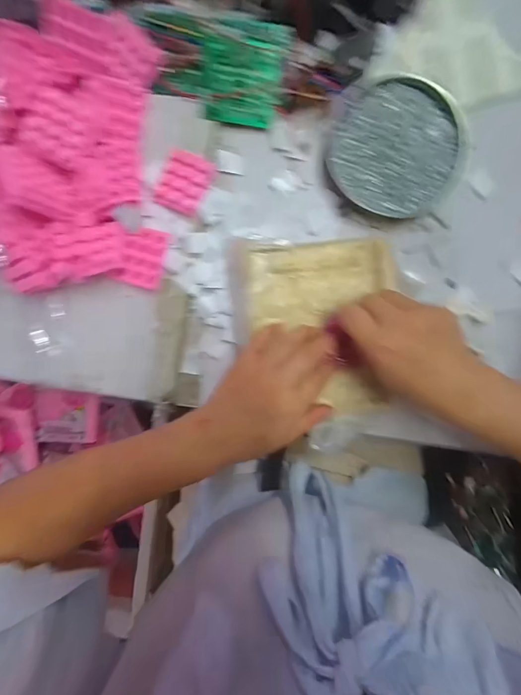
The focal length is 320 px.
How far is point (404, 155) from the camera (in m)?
0.321
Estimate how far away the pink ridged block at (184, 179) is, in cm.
33.0
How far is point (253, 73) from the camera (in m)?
0.313
